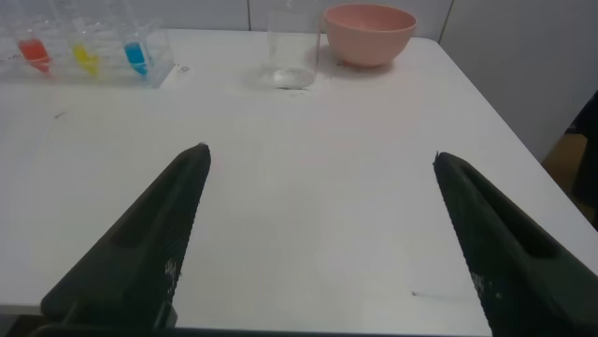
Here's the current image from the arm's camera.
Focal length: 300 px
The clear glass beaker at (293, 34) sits 415 mm from the camera.
